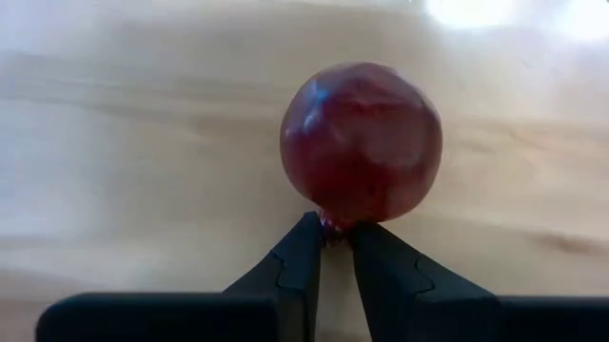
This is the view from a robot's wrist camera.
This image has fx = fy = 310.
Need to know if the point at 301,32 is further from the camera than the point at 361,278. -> Yep
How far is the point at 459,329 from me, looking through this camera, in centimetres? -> Approximately 4.2 cm
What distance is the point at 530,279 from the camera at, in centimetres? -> Approximately 10.5 cm
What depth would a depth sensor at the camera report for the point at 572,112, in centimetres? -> Approximately 12.1 cm
